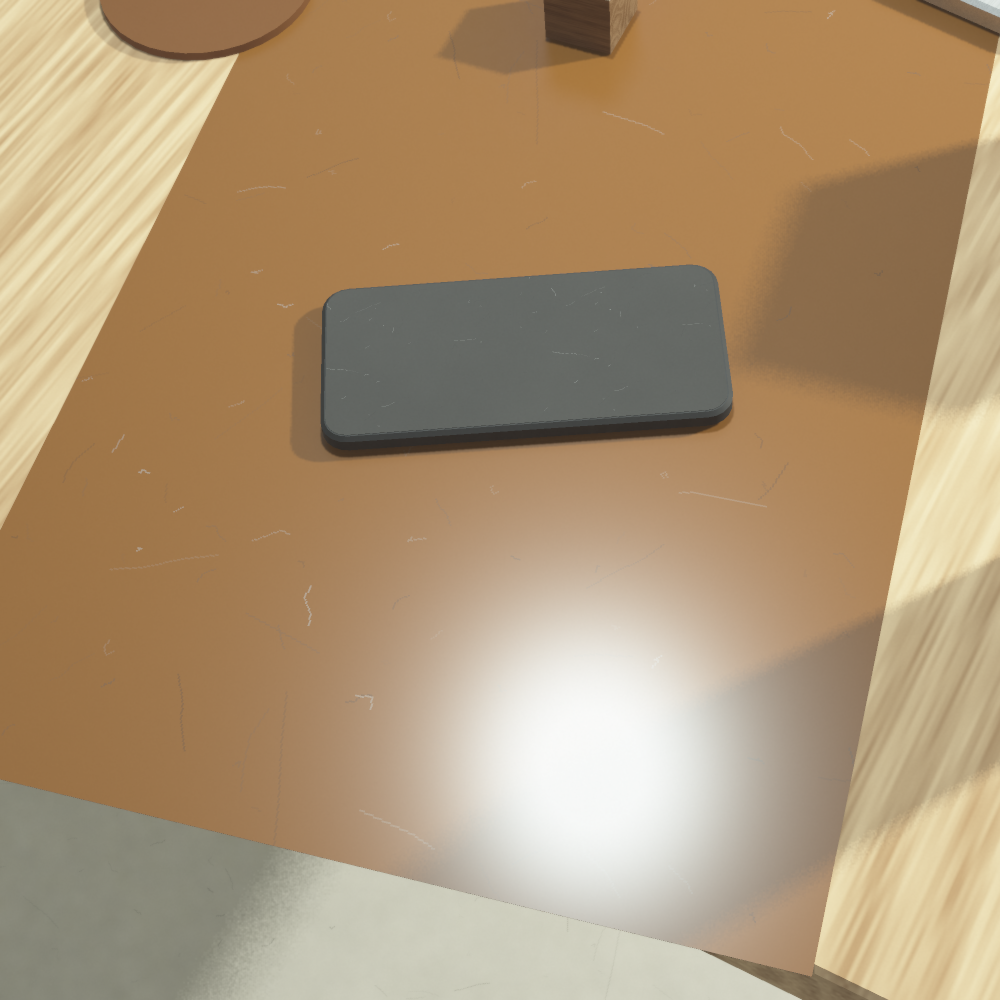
Quick one: depth of the phone located at (523,358)? Reply in plain English. -> The phone located at (523,358) is at a depth of 707 millimetres.
How far away from the viewer does pixel (836,969) sit? Reply in plain English. -> Pixel (836,969) sits 579 millimetres from the camera.
Find the depth of pixel (568,397). Reply in plain English. -> Pixel (568,397) appears at a camera distance of 695 millimetres.
how far away is pixel (948,283) from the camera in this shot
Reply in plain English. -> In camera coordinates, pixel (948,283) has a depth of 725 millimetres.
Estimate the distance from the camera to pixel (94,918). Reply in plain English. -> Relative to the camera, pixel (94,918) sits at a depth of 1496 millimetres.
